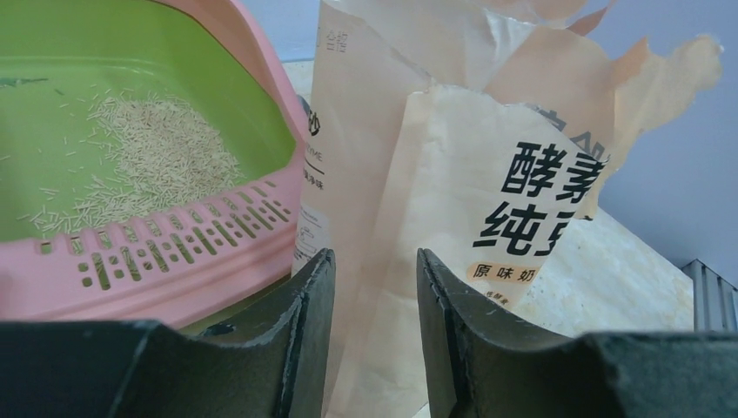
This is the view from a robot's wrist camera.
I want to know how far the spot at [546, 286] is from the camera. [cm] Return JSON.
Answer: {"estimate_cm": 47.0}
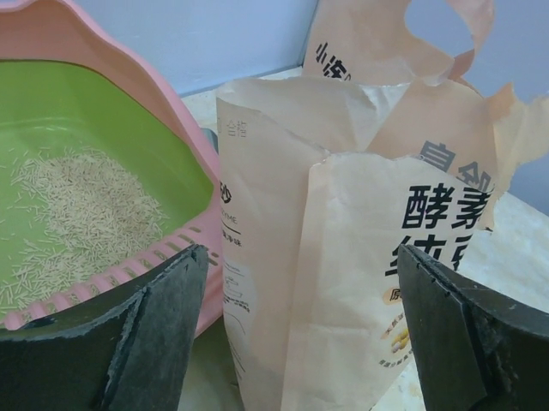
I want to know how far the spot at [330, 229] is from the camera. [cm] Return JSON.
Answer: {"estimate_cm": 15.8}
